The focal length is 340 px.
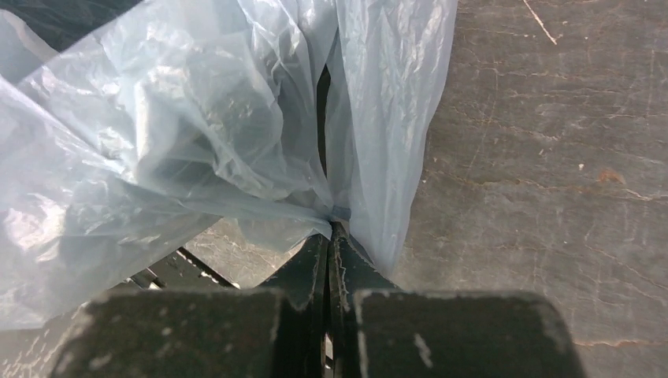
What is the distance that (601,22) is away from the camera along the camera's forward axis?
31.4cm

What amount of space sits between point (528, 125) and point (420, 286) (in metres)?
0.180

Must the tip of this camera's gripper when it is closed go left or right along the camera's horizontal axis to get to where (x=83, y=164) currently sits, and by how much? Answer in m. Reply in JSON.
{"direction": "left", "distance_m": 0.084}

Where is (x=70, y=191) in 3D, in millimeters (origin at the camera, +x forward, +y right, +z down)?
(115, -89, 1)

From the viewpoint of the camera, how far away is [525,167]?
0.309 meters

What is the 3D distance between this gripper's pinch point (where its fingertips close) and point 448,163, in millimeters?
217

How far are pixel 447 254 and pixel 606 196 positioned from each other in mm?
140

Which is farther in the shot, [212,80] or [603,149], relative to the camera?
[603,149]

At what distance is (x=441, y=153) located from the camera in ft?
1.094

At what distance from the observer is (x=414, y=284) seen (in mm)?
317

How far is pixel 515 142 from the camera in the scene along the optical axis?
1.035 feet

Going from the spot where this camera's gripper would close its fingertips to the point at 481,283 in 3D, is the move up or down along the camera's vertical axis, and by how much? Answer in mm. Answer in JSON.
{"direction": "down", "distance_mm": 66}

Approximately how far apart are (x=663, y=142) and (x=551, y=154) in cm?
8.2

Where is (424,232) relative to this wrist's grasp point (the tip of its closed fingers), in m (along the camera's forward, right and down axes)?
(0.174, 0.089, 0.024)

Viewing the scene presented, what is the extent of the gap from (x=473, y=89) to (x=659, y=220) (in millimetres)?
187

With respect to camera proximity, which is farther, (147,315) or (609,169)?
(609,169)

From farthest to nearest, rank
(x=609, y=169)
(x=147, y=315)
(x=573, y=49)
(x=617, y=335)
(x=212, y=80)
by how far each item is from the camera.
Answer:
(x=573, y=49)
(x=609, y=169)
(x=617, y=335)
(x=212, y=80)
(x=147, y=315)

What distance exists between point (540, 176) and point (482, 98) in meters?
0.092

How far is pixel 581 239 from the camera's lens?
0.285 metres

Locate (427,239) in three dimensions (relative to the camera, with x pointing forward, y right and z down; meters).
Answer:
(0.322, 0.090, 0.046)

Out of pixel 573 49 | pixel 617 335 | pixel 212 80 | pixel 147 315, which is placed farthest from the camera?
pixel 573 49

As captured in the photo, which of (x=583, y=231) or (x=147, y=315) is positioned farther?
(x=583, y=231)

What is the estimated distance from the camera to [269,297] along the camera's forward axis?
0.035 meters

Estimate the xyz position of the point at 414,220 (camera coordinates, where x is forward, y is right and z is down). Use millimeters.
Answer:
(328, 79, 29)

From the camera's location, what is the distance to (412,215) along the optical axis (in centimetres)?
32.9

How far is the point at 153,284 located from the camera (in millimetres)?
400

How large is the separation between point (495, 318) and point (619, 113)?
36.2 centimetres
